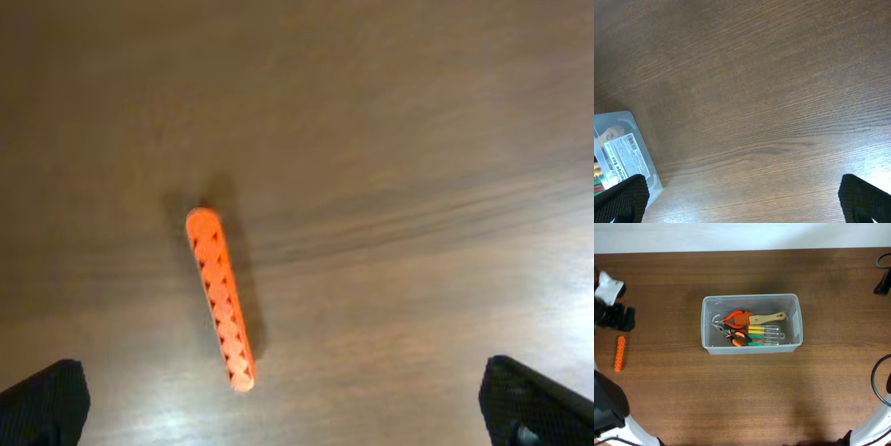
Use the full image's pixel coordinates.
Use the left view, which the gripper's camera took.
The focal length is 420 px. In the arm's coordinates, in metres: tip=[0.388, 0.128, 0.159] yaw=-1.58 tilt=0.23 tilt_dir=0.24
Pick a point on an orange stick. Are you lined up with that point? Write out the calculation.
Orange stick: pixel (218, 298)
Going straight down, the gripper lands at: (303, 223)
Gap right in the picture ~ -0.049 m
Gap up in the picture ~ -0.040 m
Picture right, in the arm's axes = (cos(yaw), sin(yaw)) = (cos(-1.58), sin(-1.58)) = (-0.009, -1.000)
Picture up, in the arm's axes = (-sin(yaw), cos(yaw)) = (1.000, -0.009)
Move = gap right * picture right + gap up * picture up = -0.049 * (-0.009, -1.000) + (-0.040) * (1.000, -0.009) = (-0.040, 0.049) m
Goal = tip + move = (0.388, 0.128) + (-0.040, 0.049) = (0.348, 0.177) m
Distance to move = sqrt((-0.040)**2 + 0.049**2) = 0.063 m
Lined up (within 0.02 m)? 0.063 >= 0.02, so no
